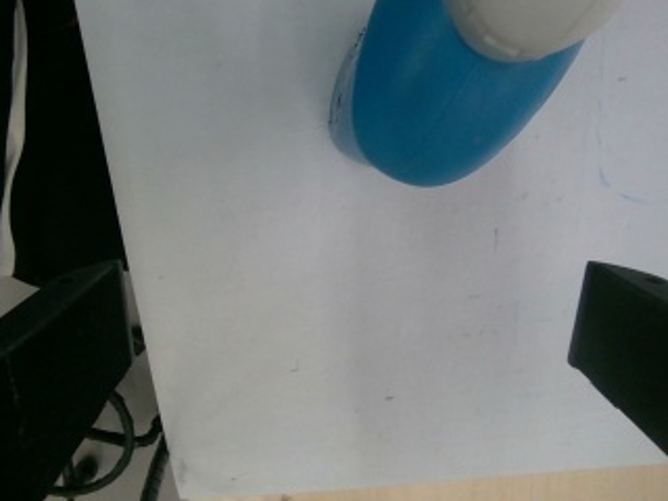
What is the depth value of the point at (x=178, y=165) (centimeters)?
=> 27.1
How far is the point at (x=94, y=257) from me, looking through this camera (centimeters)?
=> 39.1
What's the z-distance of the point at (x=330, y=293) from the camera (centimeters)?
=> 29.6
